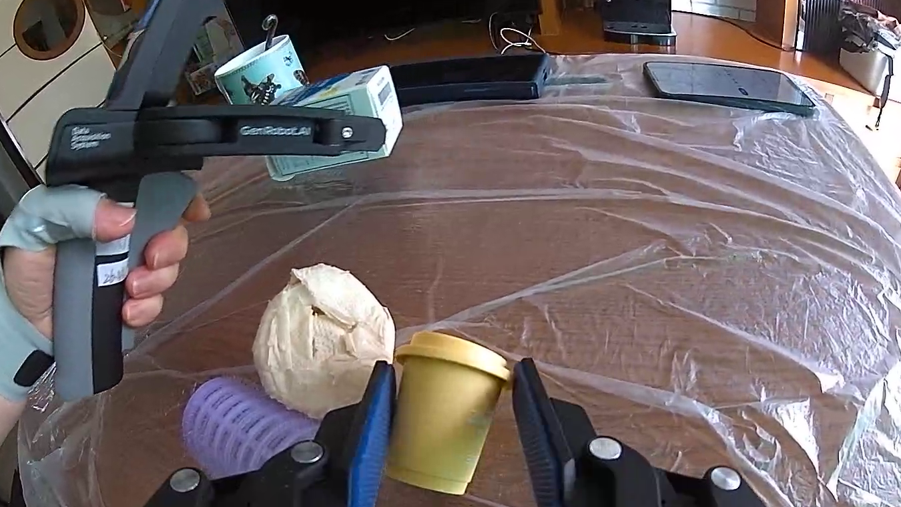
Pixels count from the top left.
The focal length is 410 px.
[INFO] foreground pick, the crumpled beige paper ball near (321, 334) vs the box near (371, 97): crumpled beige paper ball
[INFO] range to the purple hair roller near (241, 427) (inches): 4.6
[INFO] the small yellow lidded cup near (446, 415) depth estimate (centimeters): 10.5
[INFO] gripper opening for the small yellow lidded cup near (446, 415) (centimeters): 2.7
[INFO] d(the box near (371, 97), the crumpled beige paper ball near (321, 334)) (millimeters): 134
